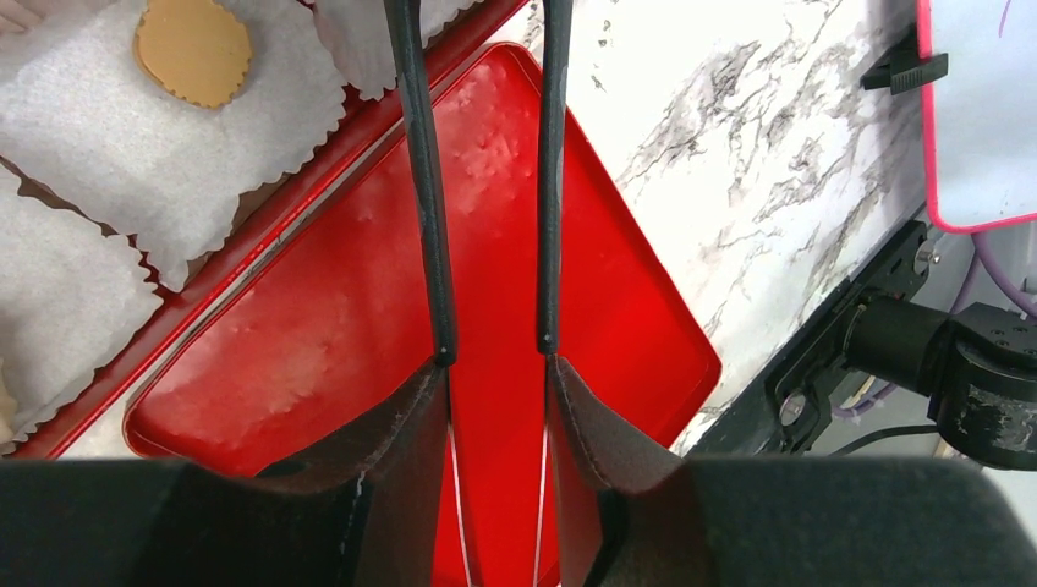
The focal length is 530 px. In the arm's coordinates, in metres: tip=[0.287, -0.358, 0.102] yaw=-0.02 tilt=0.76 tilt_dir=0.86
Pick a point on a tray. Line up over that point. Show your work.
Tray: pixel (311, 345)
Going straight down, the gripper lands at: (399, 293)
Error right in the picture ≈ -0.036 m
Error up in the picture ≈ -0.015 m
Picture right, in the arm's axes = (cos(yaw), sin(yaw)) = (cos(-0.02), sin(-0.02)) = (1.000, -0.020)
Picture up, in the arm's axes = (-sin(yaw), cos(yaw)) = (0.020, 1.000)
Move = error right × picture right + error up × picture up = -0.036 × (1.000, -0.020) + (-0.015) × (0.020, 1.000) = (-0.036, -0.014) m
Goal = tip + move = (0.287, -0.358) + (-0.036, -0.014) = (0.251, -0.372) m
Distance to move = √((-0.036)² + (-0.014)²) = 0.039 m
Already lined up (within 0.02 m)? 0.039 ≥ 0.02, so no
